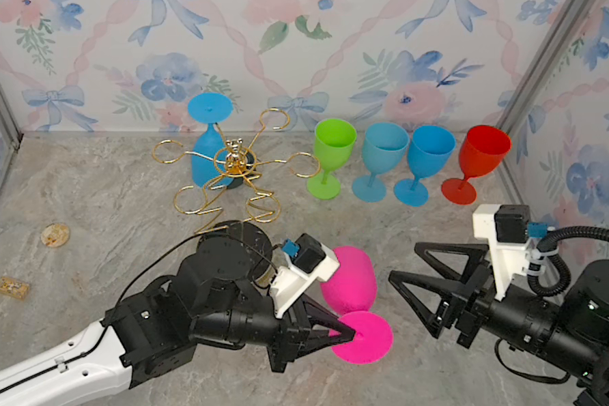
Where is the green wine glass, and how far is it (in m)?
(334, 140), 1.006 m
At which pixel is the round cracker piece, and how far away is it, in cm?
(54, 235), 104.5 cm
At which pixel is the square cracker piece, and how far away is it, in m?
(19, 290), 0.959 m
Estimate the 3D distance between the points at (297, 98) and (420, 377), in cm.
64.7
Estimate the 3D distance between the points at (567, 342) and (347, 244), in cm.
57.2
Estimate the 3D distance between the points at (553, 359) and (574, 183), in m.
0.668
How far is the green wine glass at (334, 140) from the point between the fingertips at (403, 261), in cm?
44.9
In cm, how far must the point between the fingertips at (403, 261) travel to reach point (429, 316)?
7.3
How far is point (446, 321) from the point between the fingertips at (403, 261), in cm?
9.2
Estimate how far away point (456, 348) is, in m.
0.909
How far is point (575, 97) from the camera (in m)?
1.027
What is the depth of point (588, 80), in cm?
97.9
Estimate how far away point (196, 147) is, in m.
0.922
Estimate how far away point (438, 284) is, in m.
0.522
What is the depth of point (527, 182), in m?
1.184
